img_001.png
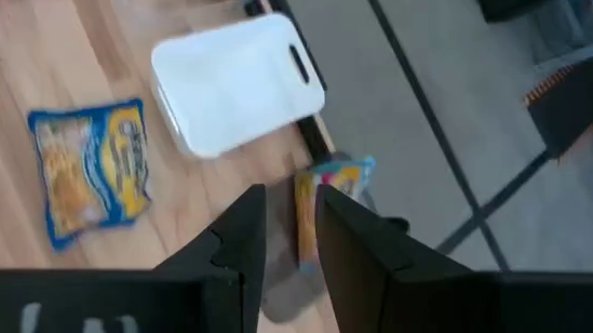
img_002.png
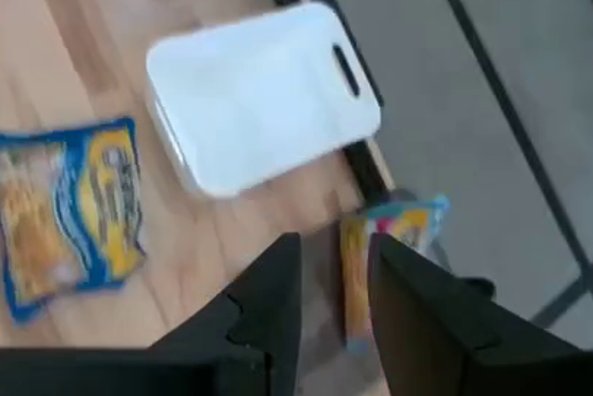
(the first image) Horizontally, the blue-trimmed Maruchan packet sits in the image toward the left.
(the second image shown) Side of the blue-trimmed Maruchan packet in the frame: left.
